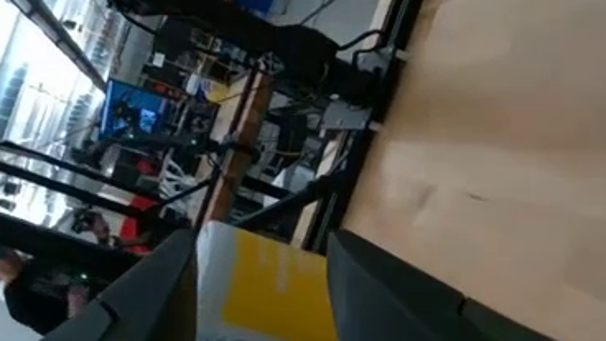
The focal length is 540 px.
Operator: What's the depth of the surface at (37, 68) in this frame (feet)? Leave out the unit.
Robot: 16.0
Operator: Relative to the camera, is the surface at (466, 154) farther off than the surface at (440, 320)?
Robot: yes
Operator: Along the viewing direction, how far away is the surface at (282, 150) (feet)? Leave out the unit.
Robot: 11.7
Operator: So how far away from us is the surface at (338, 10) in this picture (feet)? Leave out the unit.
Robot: 14.6
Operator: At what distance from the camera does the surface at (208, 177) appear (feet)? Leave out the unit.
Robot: 7.1
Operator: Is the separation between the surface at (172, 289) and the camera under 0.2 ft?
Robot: no
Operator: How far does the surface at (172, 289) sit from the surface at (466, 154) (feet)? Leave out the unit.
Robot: 1.7
